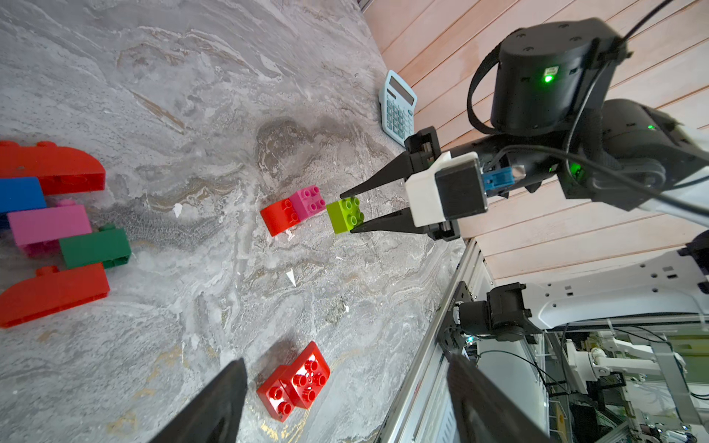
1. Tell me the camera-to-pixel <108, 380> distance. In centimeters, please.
17.1 cm.
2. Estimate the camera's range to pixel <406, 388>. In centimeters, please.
37.2 cm.
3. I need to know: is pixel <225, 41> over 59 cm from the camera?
No.
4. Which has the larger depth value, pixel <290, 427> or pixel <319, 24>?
Pixel <319, 24>.
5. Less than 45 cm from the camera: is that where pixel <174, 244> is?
Yes.
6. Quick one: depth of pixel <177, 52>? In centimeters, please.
27.3 cm.
